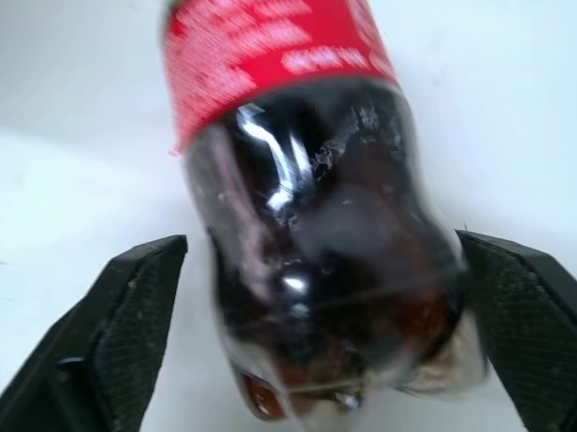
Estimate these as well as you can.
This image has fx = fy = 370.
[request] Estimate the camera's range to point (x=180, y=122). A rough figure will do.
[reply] 9cm
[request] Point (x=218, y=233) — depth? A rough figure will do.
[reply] 8cm
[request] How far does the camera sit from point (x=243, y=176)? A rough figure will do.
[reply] 8cm
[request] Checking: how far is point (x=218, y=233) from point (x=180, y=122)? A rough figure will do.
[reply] 3cm
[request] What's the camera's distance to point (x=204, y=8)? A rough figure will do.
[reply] 9cm
